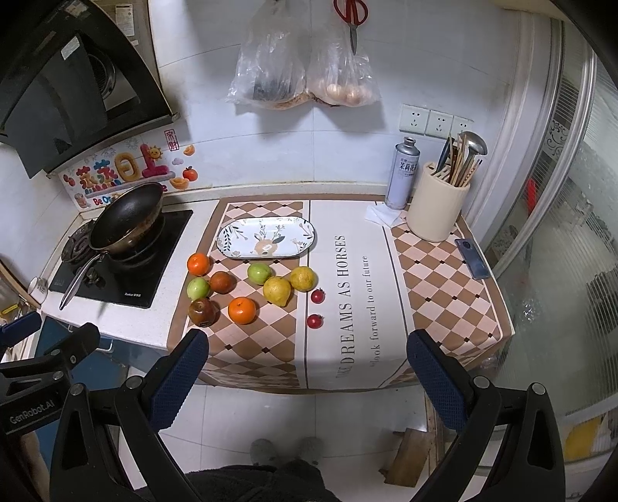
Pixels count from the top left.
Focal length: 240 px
The empty oval floral plate at (267, 236) has a depth from the camera of 67.4 cm.
Of the spot at pixel (218, 458) and the spot at pixel (298, 289), the more remote from the camera is the spot at pixel (218, 458).
The orange at (241, 310) has a depth from the camera of 48.8 cm.
The distance from the camera to the spot at pixel (162, 379) is 6.7 cm.
In the real scene, the spot at pixel (357, 161) and the orange at (241, 310) are separated by 57.3 cm, point to point.
As the crow flies, the spot at pixel (110, 191) to the empty oval floral plate at (267, 236) is 80.0 cm.
The camera's distance to the spot at pixel (357, 161) comes out to 71.9 cm.
